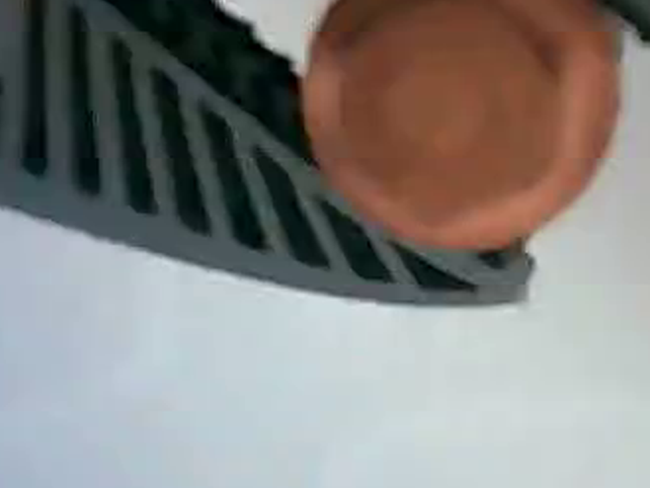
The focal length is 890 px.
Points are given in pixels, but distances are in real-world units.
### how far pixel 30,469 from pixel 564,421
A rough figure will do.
Around 14 cm.

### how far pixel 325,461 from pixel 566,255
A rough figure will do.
Around 9 cm.

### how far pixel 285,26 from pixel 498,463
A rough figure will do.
Around 13 cm.

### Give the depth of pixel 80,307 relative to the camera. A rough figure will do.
25 cm or so.

